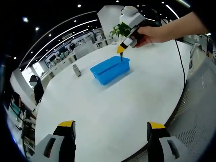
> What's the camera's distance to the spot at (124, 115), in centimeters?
Roughly 18.6 centimeters from the viewpoint.
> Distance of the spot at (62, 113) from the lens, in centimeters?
25.4 centimeters from the camera.
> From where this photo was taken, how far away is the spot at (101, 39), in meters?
Maybe 2.776 meters.
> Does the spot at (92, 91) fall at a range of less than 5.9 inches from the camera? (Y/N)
N
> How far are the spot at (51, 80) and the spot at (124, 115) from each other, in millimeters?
roughly 1101 millimeters
